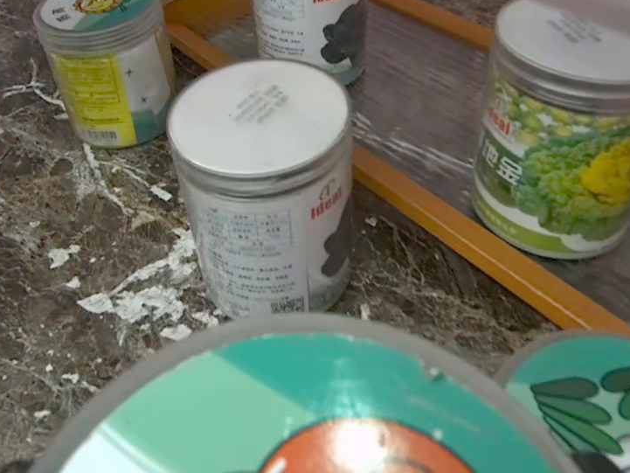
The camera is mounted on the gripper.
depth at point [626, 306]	0.311 m
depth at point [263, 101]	0.269 m
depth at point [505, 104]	0.276 m
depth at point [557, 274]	0.322 m
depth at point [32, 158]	0.409 m
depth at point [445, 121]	0.407 m
